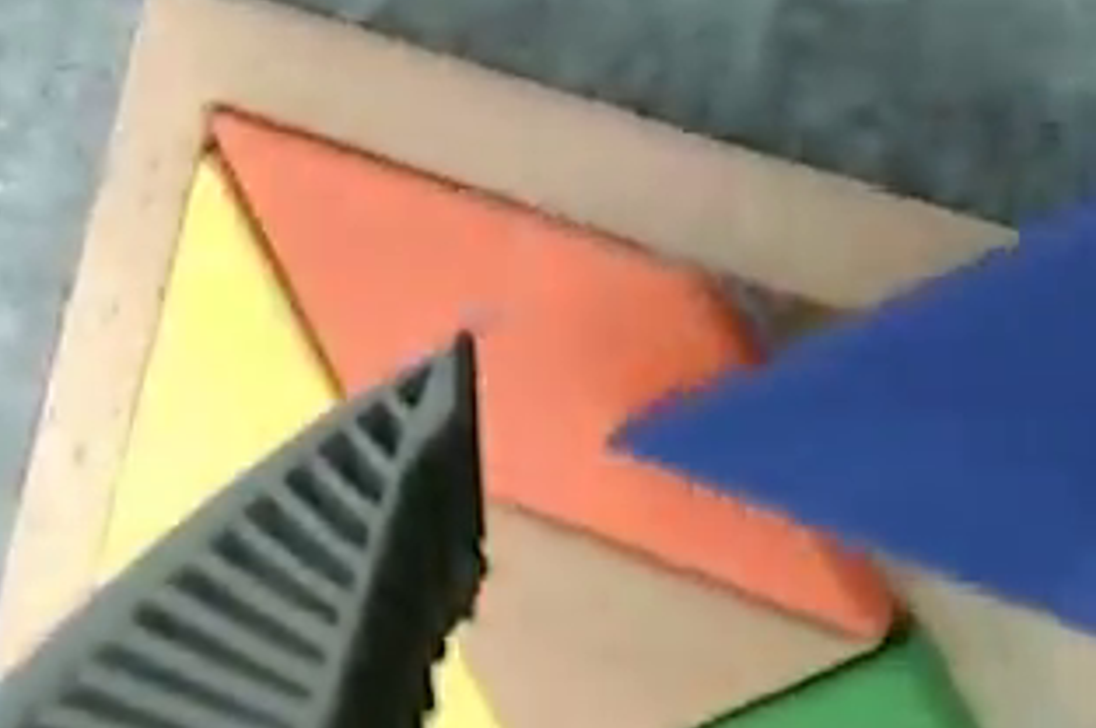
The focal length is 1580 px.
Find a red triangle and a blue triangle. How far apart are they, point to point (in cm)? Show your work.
Red triangle: pixel (397, 257), depth ≈ 14.7 cm
Blue triangle: pixel (1059, 432), depth ≈ 12.4 cm
Offset in the image plane ≈ 5.7 cm
Depth offset = 14.7 - 12.4 = 2.3 cm
Distance = sqrt(offset in the image plane^2 + depth offset^2) = sqrt(5.7^2 + 2.3^2) = 6.1 cm
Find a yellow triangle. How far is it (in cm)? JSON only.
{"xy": [232, 376], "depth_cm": 15.4}
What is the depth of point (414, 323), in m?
0.148
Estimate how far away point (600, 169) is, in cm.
14.1
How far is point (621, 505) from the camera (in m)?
0.144
